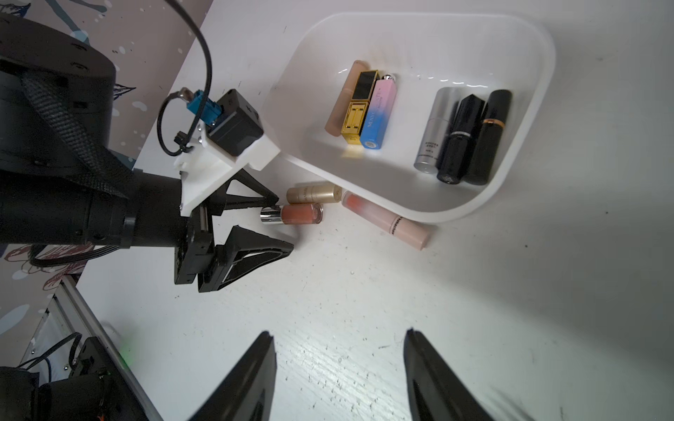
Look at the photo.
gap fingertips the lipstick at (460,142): 19.2 cm
